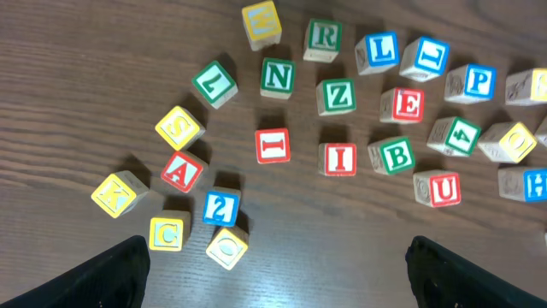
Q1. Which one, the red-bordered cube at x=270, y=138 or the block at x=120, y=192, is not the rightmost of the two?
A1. the block

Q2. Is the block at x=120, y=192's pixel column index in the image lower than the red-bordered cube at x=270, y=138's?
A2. yes

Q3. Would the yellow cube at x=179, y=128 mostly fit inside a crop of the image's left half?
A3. yes

